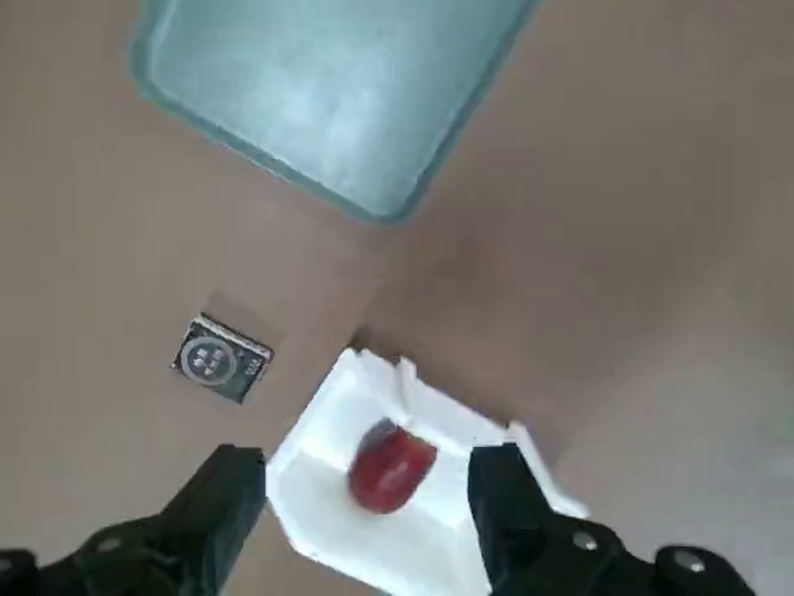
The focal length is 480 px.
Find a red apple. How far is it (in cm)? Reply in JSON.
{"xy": [391, 462], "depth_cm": 42.2}
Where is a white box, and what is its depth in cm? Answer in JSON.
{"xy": [434, 546], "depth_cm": 47.6}
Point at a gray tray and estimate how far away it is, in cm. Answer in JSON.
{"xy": [328, 92], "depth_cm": 38.8}
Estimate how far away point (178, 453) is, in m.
0.479
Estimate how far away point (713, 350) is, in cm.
47.3
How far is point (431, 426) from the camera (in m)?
0.364
